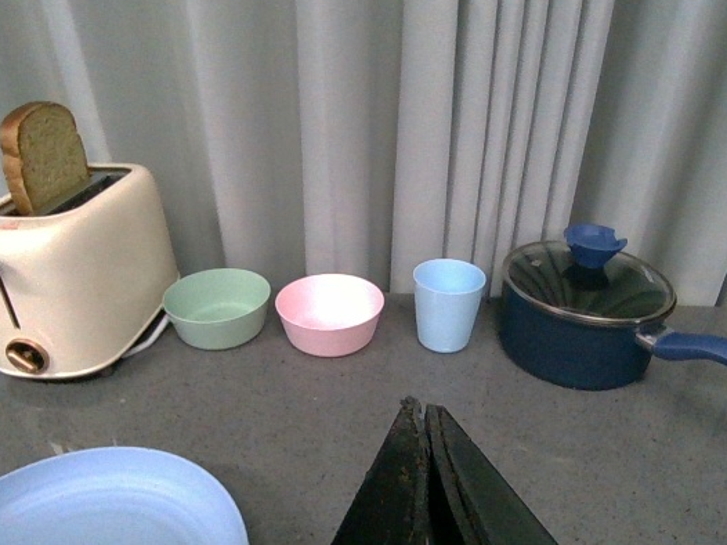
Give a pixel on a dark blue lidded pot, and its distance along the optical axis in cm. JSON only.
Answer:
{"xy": [586, 311], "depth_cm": 49.2}

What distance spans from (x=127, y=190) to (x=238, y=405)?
0.244 meters

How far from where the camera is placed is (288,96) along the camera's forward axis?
1.986ft

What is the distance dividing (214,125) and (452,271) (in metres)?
0.294

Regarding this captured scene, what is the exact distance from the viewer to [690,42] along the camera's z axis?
53.2cm

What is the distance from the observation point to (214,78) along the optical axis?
1.840 ft

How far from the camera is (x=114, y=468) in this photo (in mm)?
396

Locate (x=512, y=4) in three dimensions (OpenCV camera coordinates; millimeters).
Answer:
(137, -247, 517)

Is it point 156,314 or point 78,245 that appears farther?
point 156,314

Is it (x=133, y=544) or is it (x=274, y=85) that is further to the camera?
(x=274, y=85)

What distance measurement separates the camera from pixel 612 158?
622mm

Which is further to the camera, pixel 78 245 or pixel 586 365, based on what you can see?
pixel 586 365

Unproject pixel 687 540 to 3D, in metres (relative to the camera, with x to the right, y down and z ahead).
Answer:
(0.232, 0.192, 0.382)

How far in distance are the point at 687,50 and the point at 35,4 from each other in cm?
65.1

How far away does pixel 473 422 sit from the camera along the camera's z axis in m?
0.485

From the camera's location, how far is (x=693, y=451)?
45.7 cm

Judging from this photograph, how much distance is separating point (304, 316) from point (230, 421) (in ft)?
0.544

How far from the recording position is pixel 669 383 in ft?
1.750
